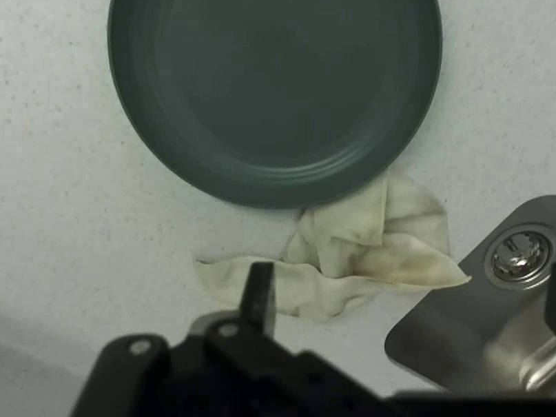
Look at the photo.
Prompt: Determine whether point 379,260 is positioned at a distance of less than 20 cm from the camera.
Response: no

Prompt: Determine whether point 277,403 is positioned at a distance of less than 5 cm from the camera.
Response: no

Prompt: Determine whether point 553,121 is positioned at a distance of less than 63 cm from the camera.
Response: yes

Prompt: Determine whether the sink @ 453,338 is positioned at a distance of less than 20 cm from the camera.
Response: no

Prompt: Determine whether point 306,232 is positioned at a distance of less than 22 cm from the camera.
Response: no

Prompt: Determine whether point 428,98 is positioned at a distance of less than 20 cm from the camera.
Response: no

